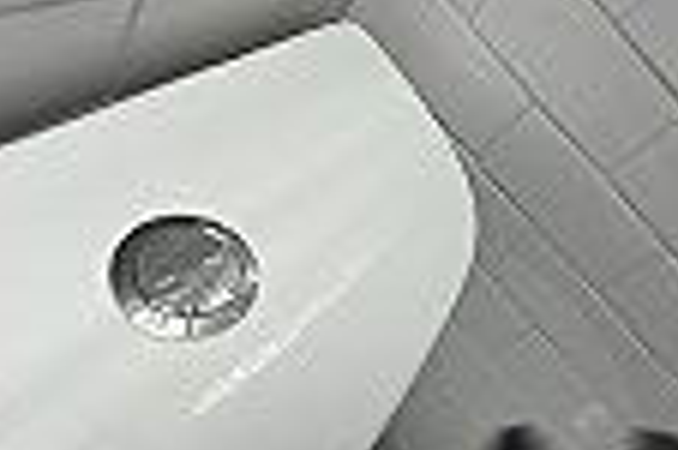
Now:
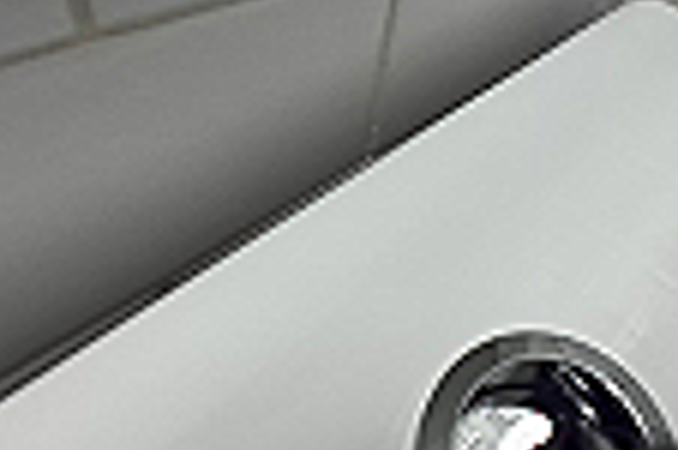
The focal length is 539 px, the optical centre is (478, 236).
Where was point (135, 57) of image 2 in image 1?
out of view
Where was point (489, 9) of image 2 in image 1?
[207, 13]
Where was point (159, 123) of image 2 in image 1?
out of view
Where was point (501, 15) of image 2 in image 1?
[219, 17]
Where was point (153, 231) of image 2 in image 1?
out of view
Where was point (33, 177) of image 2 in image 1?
out of view
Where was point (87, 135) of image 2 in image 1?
out of view
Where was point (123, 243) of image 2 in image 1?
out of view
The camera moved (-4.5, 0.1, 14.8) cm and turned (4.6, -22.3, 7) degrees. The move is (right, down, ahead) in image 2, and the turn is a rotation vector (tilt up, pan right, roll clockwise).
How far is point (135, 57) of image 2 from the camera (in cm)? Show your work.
Match in image 1: out of view, so can't triangulate
Depth ~ 11.3 cm
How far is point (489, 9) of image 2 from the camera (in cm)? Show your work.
Match in image 1: (207, 13)
Lens distortion: small
Corrected for the turn = (207, 13) rotated by (-4.6, 22.3, -7) degrees = (421, 102)
Shift in y = 102 - 9 = 93 px
Pixels from centre = 102 - 236 = -134 px
Depth = (focal length * move down - pixels from centre * move ahead) / shift = (539 * 0.1 - (-134) * 14.8) / 93 = (53.9 - (-1983.2)) / 93 = 2037.1 / 93 = 21.9 cm
